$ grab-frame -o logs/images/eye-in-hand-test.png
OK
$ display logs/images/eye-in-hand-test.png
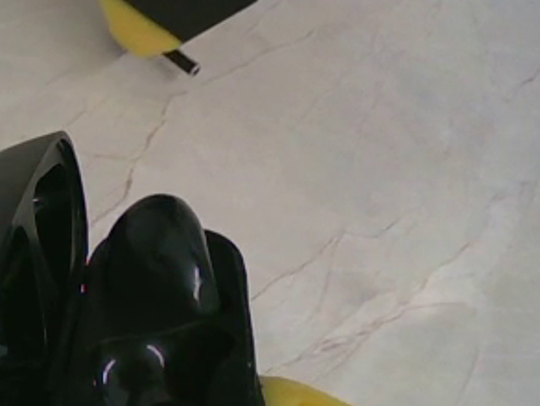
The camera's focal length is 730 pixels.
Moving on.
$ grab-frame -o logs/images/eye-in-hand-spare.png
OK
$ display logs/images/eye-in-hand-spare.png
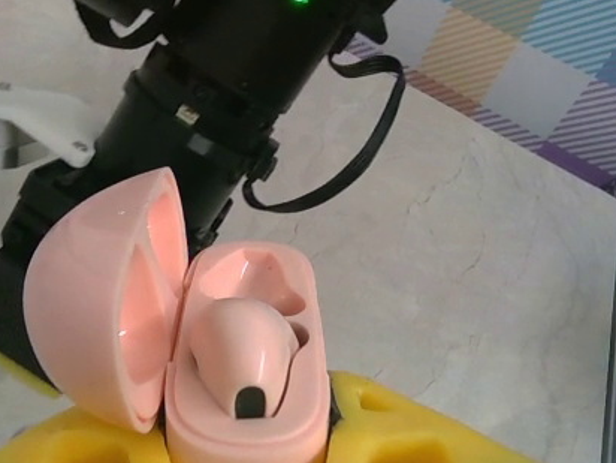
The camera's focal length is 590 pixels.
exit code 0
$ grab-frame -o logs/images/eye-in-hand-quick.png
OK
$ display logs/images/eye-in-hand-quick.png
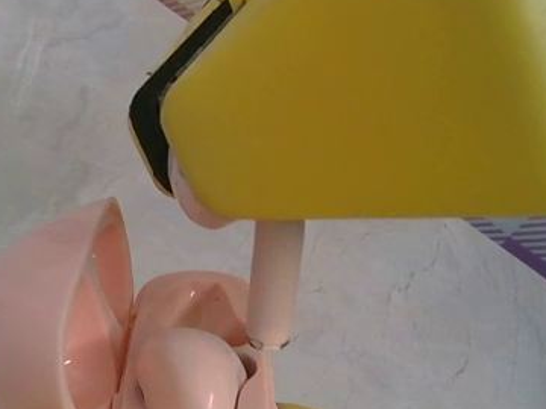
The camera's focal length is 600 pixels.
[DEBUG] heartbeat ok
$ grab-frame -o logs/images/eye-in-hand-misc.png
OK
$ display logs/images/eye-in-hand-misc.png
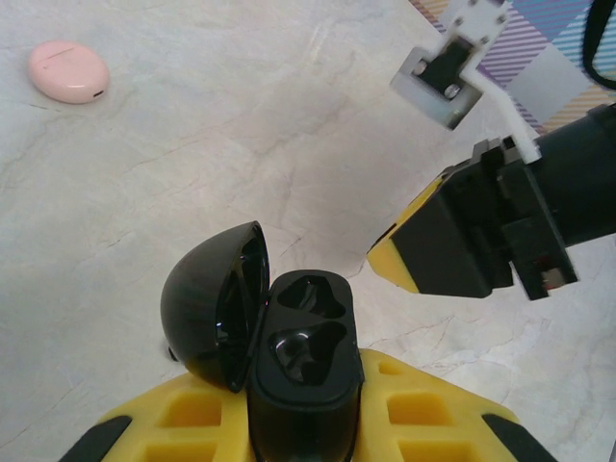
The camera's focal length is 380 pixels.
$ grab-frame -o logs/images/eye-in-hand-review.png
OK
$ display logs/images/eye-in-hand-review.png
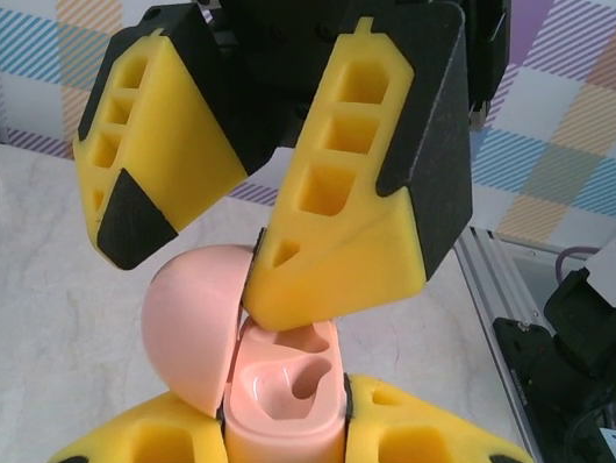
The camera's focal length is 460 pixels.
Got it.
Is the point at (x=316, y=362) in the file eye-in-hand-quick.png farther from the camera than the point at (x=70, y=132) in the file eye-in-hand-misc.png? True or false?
true
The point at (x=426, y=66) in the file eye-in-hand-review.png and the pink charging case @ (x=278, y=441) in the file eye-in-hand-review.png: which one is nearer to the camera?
the pink charging case @ (x=278, y=441) in the file eye-in-hand-review.png
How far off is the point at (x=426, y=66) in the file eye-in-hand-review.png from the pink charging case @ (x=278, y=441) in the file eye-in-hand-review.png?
6.8 centimeters
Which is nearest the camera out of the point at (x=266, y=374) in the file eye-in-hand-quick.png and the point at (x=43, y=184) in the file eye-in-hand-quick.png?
the point at (x=266, y=374) in the file eye-in-hand-quick.png
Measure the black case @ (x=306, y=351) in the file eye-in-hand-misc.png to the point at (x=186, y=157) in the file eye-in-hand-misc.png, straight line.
23.8 centimeters
